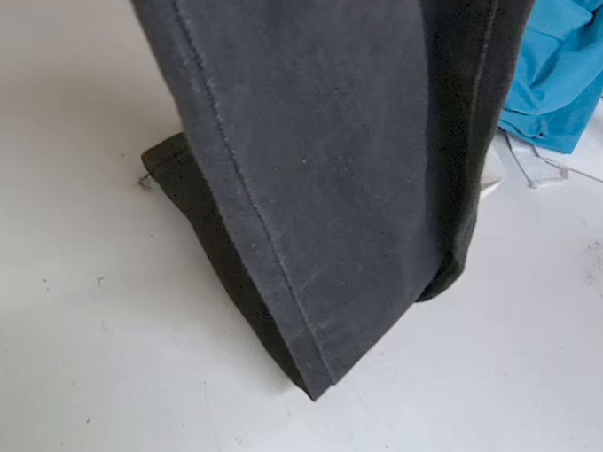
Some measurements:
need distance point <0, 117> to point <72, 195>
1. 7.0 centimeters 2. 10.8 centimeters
1.
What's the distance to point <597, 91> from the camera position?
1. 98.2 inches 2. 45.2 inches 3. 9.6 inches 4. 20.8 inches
4.
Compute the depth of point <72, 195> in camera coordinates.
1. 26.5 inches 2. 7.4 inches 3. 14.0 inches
3.
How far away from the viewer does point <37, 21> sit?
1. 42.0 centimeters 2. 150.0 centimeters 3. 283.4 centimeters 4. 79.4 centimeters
1.
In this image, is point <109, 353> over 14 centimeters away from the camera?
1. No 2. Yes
2.
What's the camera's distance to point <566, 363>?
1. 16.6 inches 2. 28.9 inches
1.
